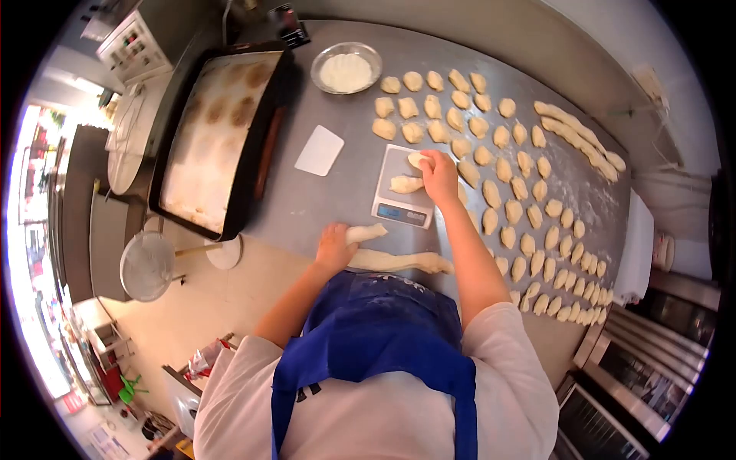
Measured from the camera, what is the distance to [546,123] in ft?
1.736

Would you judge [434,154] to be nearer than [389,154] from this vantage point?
Yes

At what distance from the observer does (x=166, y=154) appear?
1.831ft

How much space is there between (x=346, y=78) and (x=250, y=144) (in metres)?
0.316

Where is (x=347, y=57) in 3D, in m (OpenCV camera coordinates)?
(-0.060, -0.502, 0.561)

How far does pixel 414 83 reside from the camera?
1.824 ft

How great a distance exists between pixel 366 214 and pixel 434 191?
0.636ft

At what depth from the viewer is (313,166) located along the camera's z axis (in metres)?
0.590

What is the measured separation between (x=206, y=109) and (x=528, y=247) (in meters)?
1.058

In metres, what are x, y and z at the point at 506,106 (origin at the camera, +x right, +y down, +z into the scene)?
(0.411, -0.358, 0.539)

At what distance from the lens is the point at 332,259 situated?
1.649 ft

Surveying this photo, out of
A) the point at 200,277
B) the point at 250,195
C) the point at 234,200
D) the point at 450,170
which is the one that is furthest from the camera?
the point at 200,277

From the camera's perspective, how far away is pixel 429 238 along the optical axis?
60.0cm

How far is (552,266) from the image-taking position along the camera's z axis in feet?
1.813

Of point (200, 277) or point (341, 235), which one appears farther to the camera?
point (200, 277)

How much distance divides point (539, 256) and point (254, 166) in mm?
850

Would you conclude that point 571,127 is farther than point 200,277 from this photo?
No

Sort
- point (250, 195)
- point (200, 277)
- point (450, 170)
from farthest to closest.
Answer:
point (200, 277), point (250, 195), point (450, 170)

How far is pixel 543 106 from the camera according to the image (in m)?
0.515

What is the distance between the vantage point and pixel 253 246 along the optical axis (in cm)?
137.0

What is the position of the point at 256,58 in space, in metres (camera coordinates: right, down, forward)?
(-0.361, -0.546, 0.547)

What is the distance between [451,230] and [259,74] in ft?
2.193

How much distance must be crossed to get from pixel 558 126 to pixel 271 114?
0.875 meters
